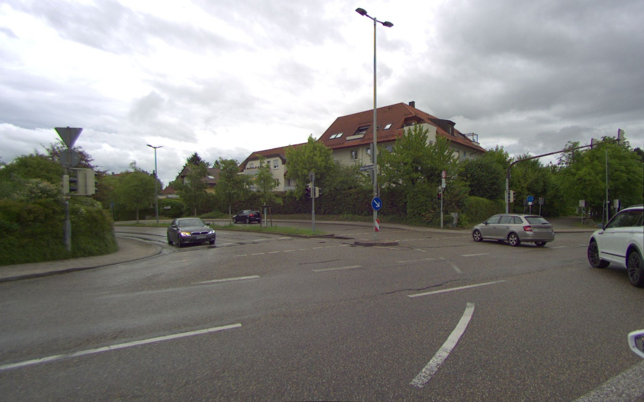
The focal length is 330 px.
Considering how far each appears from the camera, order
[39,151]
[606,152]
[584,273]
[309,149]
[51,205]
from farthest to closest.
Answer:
[606,152] > [309,149] > [39,151] > [51,205] > [584,273]

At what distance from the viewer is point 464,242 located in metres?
15.0

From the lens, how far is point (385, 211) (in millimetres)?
30324

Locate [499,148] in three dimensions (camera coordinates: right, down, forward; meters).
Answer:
(22.93, -6.88, 43.28)

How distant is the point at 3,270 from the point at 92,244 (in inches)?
174

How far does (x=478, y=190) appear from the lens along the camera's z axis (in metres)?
35.6

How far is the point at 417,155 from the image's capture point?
91.6 feet

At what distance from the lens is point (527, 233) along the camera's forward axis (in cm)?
1453

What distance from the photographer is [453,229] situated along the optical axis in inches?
943

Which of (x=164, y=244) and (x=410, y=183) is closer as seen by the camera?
(x=164, y=244)

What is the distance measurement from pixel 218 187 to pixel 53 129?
17.4 m

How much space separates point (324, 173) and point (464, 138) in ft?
72.2

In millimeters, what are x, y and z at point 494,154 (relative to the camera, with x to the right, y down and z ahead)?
(21465, -5905, 41722)

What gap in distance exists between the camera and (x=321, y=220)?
32.0 metres

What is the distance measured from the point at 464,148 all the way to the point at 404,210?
71.7ft

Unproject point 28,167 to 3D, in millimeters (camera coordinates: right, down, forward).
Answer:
(-15427, -1790, 17196)

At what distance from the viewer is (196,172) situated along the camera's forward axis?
1307 inches

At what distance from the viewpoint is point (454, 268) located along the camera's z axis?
8.39 metres

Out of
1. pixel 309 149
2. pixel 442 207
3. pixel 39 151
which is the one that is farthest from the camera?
pixel 309 149

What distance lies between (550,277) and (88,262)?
484 inches

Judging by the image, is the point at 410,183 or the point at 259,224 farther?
the point at 410,183

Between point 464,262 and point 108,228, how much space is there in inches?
584

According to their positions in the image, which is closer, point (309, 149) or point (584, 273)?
point (584, 273)
